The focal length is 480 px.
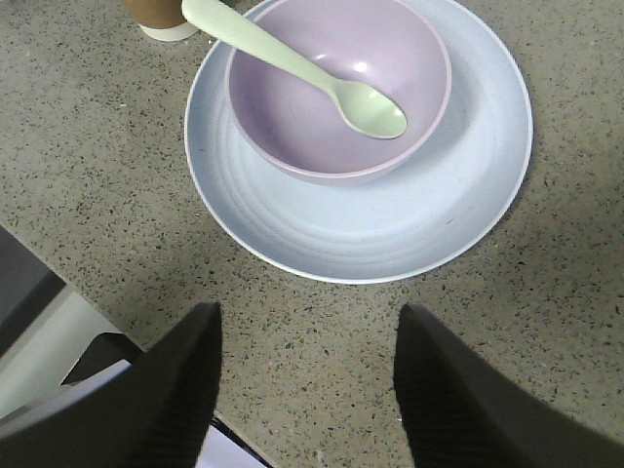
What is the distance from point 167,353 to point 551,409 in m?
0.066

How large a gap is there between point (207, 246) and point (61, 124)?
15.0 centimetres

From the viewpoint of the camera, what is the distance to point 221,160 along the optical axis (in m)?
0.327

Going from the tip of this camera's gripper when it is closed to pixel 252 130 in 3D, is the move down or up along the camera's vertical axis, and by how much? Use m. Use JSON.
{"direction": "up", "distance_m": 0.083}

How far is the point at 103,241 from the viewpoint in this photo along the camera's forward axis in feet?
1.081

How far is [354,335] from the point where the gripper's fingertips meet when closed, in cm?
18.6

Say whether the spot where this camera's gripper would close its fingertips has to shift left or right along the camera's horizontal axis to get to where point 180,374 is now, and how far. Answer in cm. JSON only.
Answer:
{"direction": "left", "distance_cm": 2.3}

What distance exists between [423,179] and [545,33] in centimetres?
16.1

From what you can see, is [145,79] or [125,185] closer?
[125,185]

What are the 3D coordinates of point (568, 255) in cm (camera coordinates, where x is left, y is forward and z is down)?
(-16.4, 30.9, 2.5)

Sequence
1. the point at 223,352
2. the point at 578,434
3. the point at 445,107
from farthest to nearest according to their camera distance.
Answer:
the point at 223,352 → the point at 445,107 → the point at 578,434

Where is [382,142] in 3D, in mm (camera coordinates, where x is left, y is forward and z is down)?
(-48, 324, -50)

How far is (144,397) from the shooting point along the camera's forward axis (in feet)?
0.246

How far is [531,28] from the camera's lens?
370 mm

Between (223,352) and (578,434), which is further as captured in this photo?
(223,352)

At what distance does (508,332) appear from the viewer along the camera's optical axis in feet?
0.968

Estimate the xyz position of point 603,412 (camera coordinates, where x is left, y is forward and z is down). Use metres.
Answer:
(-0.168, 0.278, 0.113)

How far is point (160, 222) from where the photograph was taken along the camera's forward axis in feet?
1.088

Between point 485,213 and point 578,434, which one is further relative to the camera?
point 485,213

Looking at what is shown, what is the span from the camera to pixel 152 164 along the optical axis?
347 millimetres

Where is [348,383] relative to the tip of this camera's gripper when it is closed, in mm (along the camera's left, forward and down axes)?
(-22, 171, 71)

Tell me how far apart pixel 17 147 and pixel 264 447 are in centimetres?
27.5

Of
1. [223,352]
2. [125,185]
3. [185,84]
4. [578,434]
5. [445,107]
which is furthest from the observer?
[185,84]

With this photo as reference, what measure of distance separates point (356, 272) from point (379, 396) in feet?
0.246

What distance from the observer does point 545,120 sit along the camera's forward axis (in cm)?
34.2

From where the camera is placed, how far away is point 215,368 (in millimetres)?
111

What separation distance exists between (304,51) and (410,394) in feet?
0.909
